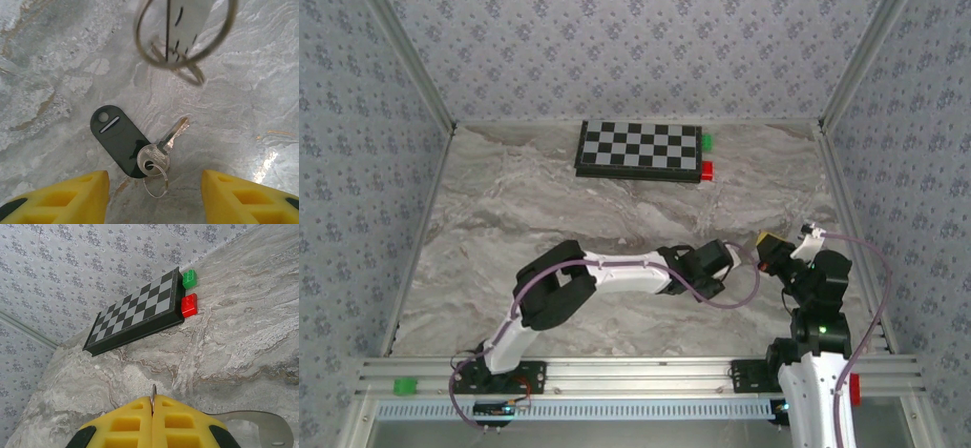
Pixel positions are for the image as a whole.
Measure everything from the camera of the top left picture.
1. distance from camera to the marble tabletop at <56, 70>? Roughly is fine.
~12 cm
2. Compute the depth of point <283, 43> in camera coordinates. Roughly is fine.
~10 cm
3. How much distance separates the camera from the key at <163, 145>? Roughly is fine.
~11 cm
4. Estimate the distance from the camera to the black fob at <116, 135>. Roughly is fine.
~11 cm
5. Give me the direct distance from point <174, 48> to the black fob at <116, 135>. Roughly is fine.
~6 cm
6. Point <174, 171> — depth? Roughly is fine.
~10 cm
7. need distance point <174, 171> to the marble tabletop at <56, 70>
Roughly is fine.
~10 cm
